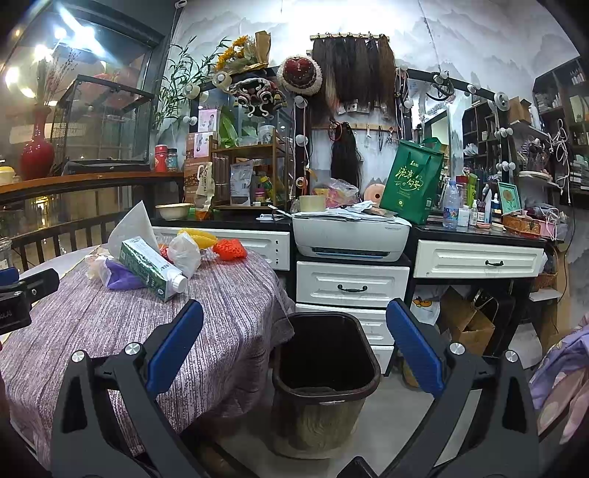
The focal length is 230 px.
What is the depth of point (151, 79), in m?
1.157
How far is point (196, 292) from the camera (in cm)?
34.9
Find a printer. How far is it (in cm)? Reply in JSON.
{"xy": [352, 235], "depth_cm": 73.8}
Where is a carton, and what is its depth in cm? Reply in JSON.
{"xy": [151, 267], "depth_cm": 29.4}
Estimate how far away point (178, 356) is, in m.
0.079
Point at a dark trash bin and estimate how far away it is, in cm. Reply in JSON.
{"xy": [324, 371], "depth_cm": 62.1}
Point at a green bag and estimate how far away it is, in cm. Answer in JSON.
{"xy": [412, 184], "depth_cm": 76.7}
